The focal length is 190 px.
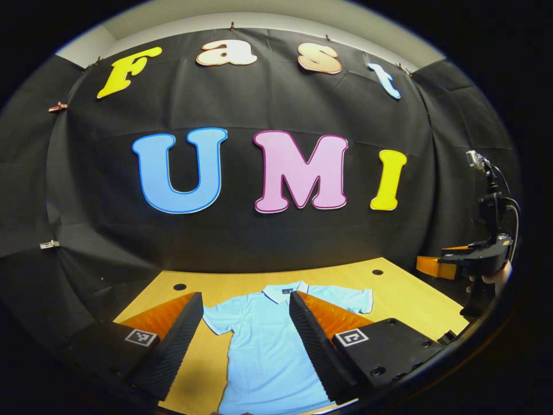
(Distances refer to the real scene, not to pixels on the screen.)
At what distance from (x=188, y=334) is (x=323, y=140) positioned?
680mm

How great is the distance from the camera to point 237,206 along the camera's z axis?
23.64 inches

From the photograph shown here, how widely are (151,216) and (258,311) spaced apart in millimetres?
507

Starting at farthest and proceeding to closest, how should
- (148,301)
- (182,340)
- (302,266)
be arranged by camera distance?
1. (302,266)
2. (148,301)
3. (182,340)

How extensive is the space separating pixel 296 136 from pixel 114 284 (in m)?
0.987

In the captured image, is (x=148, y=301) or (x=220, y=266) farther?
(x=220, y=266)

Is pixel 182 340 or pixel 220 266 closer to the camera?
pixel 182 340

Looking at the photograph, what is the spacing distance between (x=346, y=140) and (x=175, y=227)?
721 mm

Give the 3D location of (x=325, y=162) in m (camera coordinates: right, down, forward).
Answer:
(0.176, -0.179, 0.625)

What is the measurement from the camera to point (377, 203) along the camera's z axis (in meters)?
0.706

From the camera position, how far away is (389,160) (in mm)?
671

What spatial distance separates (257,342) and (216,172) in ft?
1.832

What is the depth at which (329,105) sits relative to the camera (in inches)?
23.63

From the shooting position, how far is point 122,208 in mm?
501

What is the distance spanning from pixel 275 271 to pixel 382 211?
0.545 metres

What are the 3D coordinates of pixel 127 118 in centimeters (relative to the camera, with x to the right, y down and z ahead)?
(-53.1, -38.8, 44.3)

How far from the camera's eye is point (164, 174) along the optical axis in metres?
0.513

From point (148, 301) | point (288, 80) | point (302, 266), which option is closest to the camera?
point (148, 301)

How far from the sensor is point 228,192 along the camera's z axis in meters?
0.582

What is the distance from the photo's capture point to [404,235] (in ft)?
2.508

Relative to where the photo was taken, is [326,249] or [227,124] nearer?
[227,124]

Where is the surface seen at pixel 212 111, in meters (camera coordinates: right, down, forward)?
(-0.204, -0.371, 0.524)

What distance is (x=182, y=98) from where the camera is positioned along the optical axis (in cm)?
48.9
